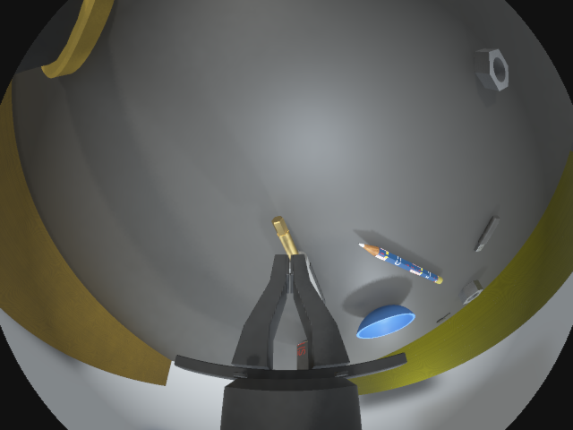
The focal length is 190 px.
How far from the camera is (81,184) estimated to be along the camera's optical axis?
10.3 cm

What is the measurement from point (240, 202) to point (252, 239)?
31 millimetres

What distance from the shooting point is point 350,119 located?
0.273 feet

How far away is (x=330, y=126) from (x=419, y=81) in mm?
59

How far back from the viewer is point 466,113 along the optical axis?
69 mm

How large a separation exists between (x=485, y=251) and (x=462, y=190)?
14.5cm

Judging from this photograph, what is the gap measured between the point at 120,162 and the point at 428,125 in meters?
0.199

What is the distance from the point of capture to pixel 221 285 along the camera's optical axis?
0.170 meters

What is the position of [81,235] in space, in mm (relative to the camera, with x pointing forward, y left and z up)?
(145, 271, -27)

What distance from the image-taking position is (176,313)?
23.2cm

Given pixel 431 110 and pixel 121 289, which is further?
pixel 121 289

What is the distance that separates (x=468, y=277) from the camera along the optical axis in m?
0.178

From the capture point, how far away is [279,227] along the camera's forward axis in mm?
109

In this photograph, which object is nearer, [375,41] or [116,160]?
[375,41]

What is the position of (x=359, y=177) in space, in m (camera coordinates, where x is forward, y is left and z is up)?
(0.102, -0.042, 0.021)

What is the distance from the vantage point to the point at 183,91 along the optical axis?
0.074m

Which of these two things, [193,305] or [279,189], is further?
[193,305]

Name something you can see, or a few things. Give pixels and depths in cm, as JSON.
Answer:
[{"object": "USB stick", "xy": [487, 233], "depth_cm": 11.9}, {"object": "nut", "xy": [470, 291], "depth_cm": 18.1}, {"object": "bowl", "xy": [385, 324], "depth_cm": 21.3}, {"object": "pencil", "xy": [401, 262], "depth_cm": 13.5}]
